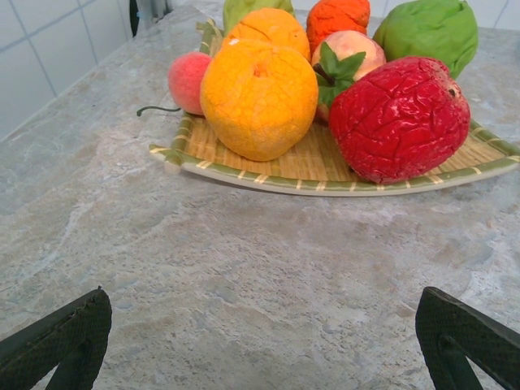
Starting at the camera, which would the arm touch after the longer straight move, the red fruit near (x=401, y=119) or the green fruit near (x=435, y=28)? The green fruit.
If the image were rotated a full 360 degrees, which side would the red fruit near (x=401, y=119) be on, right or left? Right.
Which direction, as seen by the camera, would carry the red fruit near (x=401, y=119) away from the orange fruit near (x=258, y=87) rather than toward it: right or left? Right.
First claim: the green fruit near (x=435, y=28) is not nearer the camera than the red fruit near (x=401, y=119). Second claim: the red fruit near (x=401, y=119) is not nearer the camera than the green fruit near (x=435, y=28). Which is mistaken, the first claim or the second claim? The second claim.
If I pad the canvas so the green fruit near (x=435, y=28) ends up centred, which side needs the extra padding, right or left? Right.
